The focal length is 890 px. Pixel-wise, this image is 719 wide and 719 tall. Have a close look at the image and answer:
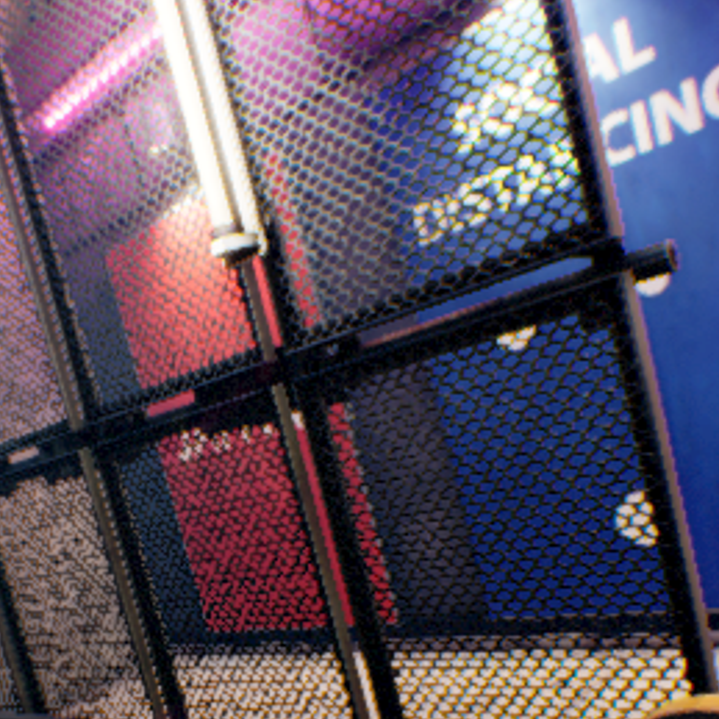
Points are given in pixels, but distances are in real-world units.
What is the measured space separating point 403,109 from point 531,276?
164 centimetres

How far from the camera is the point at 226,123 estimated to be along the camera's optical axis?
3284 millimetres

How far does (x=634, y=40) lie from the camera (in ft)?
21.4

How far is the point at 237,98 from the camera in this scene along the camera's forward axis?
3.32 m

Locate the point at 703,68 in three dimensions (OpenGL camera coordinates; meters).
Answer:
(1.94, 1.62, -6.32)

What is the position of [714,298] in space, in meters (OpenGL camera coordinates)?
(2.15, 0.28, -6.36)

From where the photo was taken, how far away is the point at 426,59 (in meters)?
7.35

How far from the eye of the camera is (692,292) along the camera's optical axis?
6.43 meters

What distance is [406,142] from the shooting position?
7499 mm

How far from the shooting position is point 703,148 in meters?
6.35

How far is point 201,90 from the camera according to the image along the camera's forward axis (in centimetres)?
334

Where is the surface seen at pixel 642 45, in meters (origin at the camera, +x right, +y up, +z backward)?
(1.64, 1.82, -6.51)

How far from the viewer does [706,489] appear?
6.45 m
